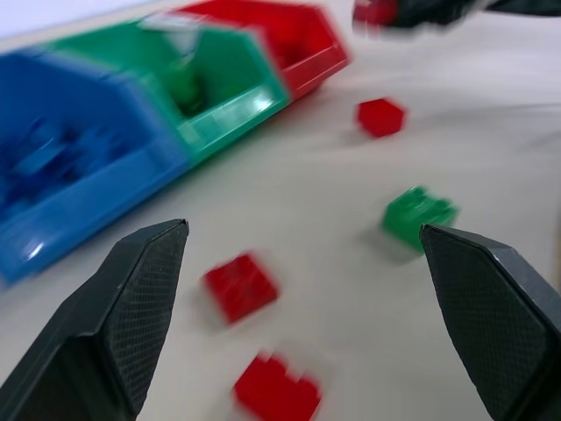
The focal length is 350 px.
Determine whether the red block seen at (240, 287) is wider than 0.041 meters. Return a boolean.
false
